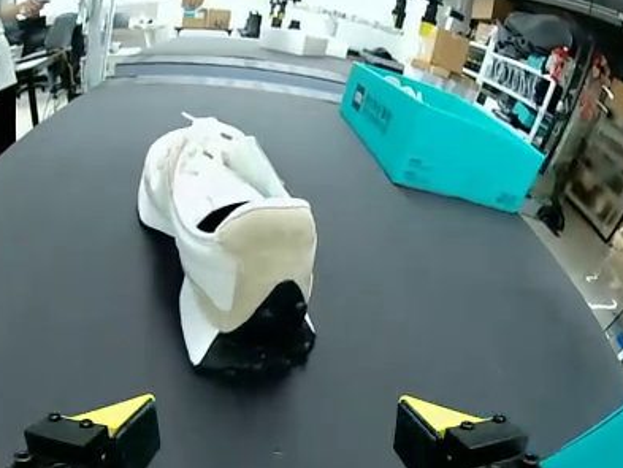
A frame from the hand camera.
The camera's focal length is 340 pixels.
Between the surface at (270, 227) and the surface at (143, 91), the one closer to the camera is the surface at (270, 227).
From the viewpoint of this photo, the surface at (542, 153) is 253 cm away.
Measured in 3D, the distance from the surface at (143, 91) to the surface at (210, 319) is 74 cm.
